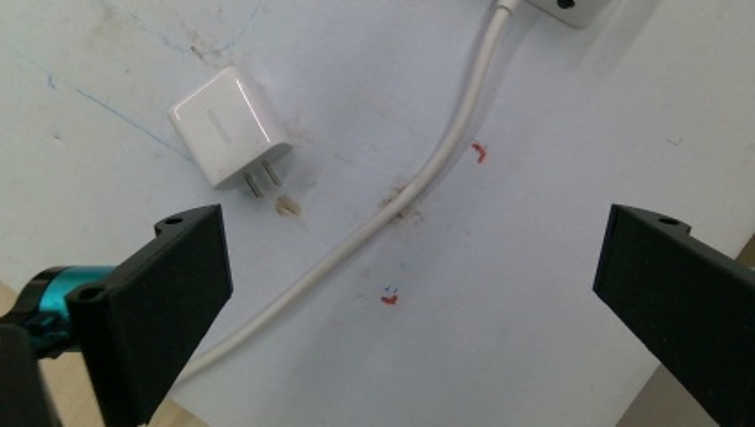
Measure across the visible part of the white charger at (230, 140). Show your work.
Physical span ~ 4.6 cm
Endpoints: (198, 161), (273, 113)
Span in pixels = sqrt((273 - 198)**2 + (161 - 113)**2) = 89 px
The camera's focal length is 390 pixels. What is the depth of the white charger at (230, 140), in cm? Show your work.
Depth = focal length * physical span / span in pixels = 390 * 4.6 / 89 = 20.2 cm
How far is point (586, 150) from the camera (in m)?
0.209
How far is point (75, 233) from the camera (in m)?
0.239
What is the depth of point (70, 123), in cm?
23.6
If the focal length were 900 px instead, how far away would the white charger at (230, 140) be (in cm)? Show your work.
Depth = focal length * physical span / span in pixels = 900 * 4.6 / 89 = 46.5 cm
